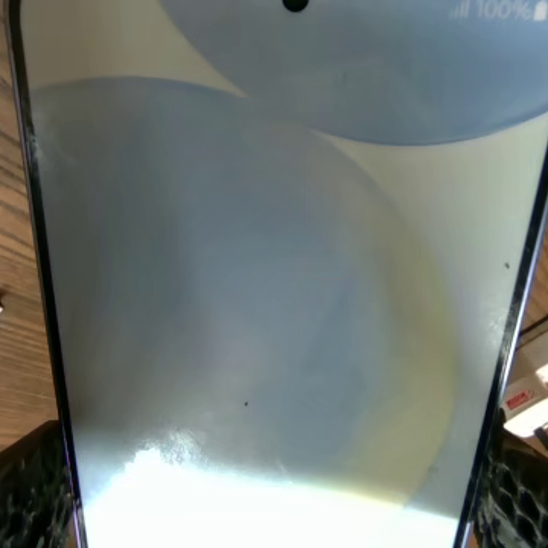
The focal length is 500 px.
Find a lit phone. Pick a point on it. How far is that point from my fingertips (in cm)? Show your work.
Where the fingertips would meet: at (278, 450), depth: about 9.5 cm
Lit phone: at (282, 261), depth: about 7.4 cm
Ahead = object depth - fingertip depth = 7.4 - 9.5 = -2.1 cm
Right of the fingertips: about 0.1 cm
Down from the fingertips: about -3.6 cm
Total distance = sqrt(ahead^2 + right^2 + down^2) = sqrt((-2.1)^2 + 0.1^2 + (-3.6)^2) = 4.2 cm
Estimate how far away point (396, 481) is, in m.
0.09
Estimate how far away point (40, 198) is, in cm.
7.2
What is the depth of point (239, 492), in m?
0.09
